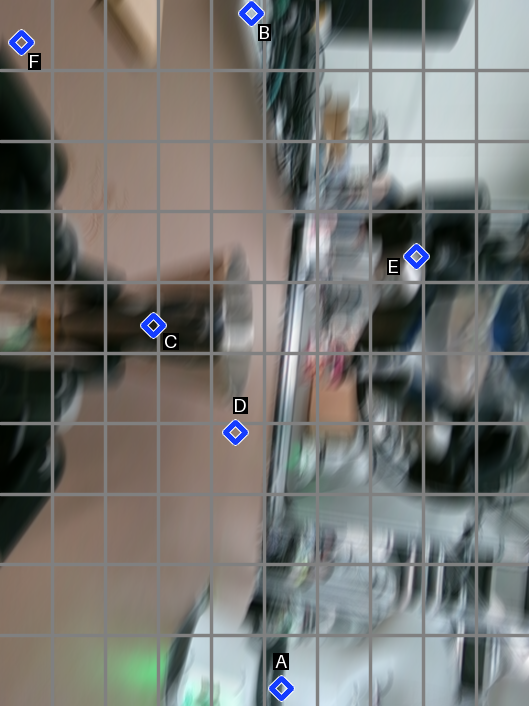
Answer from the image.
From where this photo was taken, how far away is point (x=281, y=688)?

approx. 578 mm

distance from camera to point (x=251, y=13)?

approx. 732 mm

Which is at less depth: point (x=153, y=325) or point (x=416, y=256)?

point (x=153, y=325)

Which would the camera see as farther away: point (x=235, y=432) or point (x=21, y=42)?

point (x=235, y=432)

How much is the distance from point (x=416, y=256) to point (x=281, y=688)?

approx. 614 mm

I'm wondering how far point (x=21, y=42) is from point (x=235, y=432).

approx. 711 mm

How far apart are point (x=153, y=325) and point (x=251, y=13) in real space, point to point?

approx. 850 mm

